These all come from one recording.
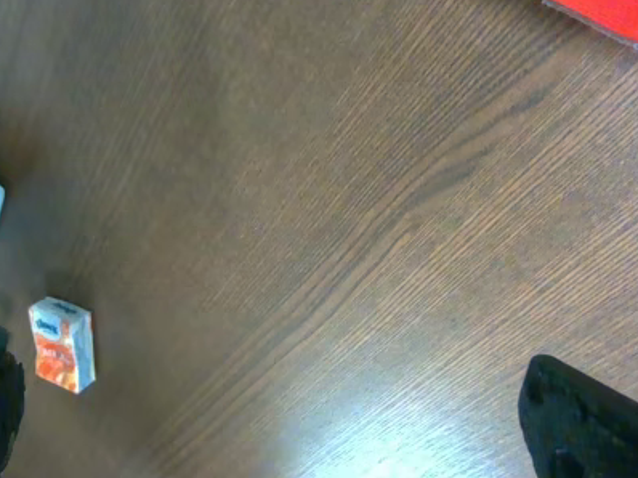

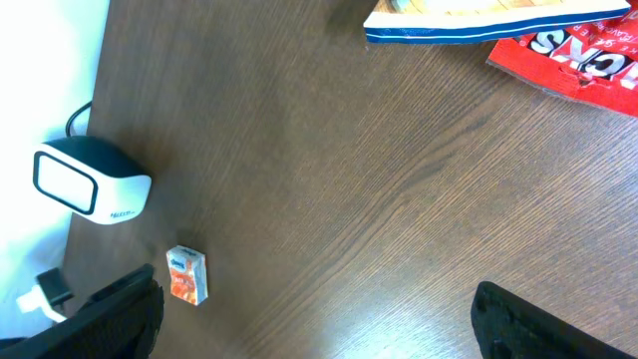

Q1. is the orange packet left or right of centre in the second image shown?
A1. Left.

